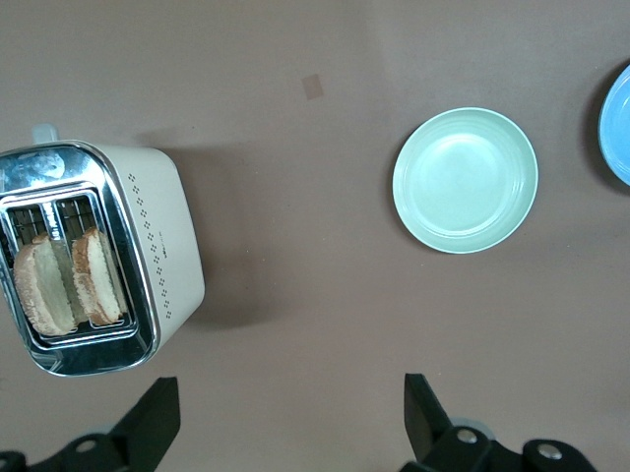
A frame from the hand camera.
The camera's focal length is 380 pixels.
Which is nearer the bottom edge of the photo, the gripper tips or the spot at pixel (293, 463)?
the spot at pixel (293, 463)

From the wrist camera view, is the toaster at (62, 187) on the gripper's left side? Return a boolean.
true

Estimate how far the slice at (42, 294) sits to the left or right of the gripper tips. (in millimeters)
left 254 millimeters

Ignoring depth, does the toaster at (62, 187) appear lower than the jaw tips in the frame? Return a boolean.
false

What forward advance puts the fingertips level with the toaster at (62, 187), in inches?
approximately 8.6 inches

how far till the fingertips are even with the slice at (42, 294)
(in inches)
approximately 7.8 inches

